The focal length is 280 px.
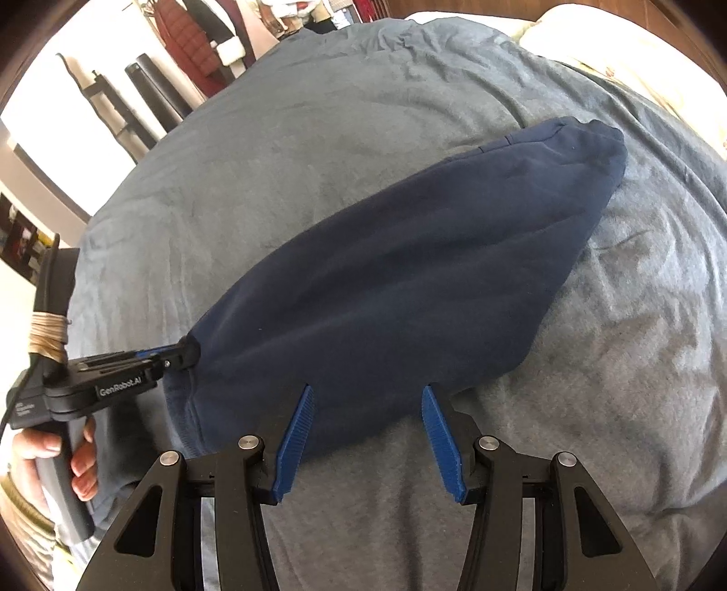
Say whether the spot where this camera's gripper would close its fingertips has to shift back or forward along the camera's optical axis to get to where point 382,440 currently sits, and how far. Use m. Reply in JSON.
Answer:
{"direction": "forward", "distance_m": 0.023}

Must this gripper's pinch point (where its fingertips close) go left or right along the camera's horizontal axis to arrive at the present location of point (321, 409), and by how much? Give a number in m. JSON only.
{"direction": "left", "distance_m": 0.029}

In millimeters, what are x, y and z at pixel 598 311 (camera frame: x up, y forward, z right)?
(1, 142, 154)

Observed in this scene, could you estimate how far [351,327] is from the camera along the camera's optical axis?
0.168 meters

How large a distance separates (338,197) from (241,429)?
0.218 metres

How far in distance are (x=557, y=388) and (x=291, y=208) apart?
0.277 metres

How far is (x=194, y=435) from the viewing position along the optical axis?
0.552ft

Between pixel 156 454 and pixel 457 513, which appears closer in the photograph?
pixel 457 513

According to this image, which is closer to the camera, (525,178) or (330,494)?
(330,494)

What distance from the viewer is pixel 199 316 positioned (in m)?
0.241

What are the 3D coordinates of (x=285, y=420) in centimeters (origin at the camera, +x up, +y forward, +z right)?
(-3.6, 8.5, -2.7)

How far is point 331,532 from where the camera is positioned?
13.4cm

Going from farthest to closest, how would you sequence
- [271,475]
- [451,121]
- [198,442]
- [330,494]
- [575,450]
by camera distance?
[451,121] → [198,442] → [330,494] → [575,450] → [271,475]

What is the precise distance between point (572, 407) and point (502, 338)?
0.063 meters

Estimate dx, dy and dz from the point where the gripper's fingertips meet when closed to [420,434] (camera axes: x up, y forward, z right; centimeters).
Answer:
(-3.3, 1.8, 2.9)

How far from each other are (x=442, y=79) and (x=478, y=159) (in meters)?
0.268

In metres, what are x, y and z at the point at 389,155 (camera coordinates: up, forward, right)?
(0.165, 0.266, 0.022)

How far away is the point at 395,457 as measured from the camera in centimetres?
14.6

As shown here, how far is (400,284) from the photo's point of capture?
6.87 inches

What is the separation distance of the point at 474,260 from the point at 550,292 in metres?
0.055

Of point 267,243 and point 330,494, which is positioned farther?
point 267,243

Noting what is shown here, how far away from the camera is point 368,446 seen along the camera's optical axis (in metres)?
0.153

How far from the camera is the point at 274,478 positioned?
2.48 inches

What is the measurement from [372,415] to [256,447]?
0.307 ft

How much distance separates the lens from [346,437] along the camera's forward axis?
15.5 cm

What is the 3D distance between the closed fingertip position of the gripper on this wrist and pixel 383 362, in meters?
0.033

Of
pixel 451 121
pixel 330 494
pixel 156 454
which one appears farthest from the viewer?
pixel 451 121
